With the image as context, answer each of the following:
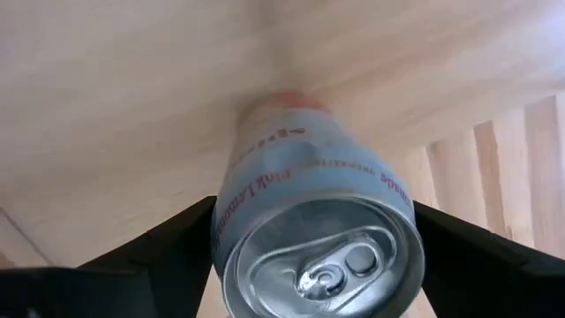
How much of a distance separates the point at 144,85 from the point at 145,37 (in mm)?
27

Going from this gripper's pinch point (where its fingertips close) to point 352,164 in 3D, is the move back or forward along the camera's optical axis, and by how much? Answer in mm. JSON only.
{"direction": "back", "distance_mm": 35}

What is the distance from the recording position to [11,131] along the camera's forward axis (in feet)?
0.580

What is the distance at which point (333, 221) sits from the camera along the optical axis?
66mm

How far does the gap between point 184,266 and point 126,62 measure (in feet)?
0.473

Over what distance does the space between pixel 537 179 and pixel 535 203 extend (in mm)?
26

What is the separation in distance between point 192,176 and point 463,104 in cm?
18.9

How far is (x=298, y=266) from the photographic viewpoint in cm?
7.0

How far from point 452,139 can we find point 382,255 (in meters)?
0.216

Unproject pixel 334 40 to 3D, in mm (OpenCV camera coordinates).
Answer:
(27, -71, 171)

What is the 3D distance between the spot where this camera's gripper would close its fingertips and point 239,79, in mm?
103

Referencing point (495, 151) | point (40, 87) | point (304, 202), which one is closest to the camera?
point (304, 202)

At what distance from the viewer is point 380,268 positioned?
74mm

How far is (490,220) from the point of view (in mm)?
279

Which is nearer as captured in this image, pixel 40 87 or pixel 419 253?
pixel 419 253

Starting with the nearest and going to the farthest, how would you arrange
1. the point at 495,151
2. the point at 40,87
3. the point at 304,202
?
the point at 304,202 < the point at 40,87 < the point at 495,151

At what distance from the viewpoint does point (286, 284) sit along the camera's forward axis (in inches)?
2.83

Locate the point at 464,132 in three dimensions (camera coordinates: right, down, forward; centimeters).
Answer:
(15.3, -2.3, 24.7)

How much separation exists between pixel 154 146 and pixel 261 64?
0.087 meters

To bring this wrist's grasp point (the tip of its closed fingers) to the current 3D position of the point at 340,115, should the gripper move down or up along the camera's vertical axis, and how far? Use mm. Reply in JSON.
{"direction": "up", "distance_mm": 47}

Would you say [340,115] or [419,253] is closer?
[419,253]

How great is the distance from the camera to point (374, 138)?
0.194 meters

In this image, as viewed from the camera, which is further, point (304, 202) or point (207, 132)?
point (207, 132)

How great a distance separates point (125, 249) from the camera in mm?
65

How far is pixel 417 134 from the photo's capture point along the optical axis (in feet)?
0.640

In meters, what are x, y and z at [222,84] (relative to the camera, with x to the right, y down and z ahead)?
(-0.041, -0.046, 0.176)

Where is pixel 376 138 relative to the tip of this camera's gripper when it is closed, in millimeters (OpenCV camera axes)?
(49, -33, 85)
